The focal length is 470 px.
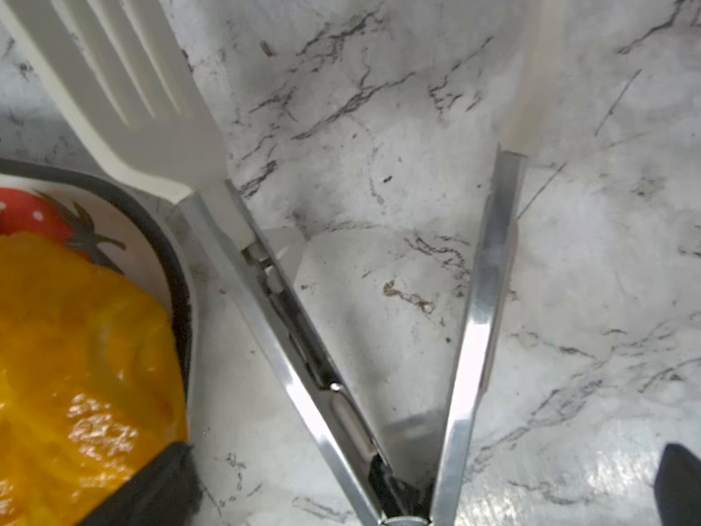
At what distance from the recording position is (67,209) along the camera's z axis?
184 millimetres

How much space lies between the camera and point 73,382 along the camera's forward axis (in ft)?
0.461

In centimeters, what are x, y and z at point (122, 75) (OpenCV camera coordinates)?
(-5.9, -4.7, 13.1)

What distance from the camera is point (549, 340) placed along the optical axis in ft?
0.507

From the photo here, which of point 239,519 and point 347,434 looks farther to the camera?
point 347,434

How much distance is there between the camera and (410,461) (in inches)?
6.98

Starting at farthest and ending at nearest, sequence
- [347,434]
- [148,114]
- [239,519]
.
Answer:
[347,434] → [148,114] → [239,519]

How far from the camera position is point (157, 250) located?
0.170m

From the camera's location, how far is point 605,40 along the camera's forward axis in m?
0.131

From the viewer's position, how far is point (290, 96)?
164 millimetres

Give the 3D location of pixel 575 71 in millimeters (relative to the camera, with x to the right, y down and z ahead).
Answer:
(73, -58, 136)

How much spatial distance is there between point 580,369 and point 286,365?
0.319ft

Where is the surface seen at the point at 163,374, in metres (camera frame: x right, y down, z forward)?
(-0.054, 0.030, 0.156)

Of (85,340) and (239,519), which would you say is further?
(85,340)

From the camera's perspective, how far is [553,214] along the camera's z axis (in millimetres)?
146

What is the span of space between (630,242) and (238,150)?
0.139 m

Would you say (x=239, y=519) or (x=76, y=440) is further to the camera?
(x=76, y=440)

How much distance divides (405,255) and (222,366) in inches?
3.16

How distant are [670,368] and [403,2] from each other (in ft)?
0.480

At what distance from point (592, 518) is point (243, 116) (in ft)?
0.596

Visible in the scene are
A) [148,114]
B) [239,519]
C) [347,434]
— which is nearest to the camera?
[239,519]

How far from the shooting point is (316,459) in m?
0.187

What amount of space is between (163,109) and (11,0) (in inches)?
1.46
